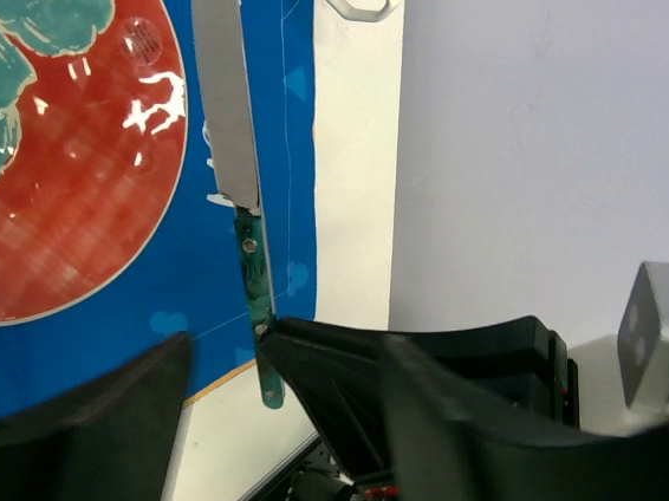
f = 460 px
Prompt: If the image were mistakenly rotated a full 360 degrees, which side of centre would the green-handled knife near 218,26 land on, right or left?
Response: left

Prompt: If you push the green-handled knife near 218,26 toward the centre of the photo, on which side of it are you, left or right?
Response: left

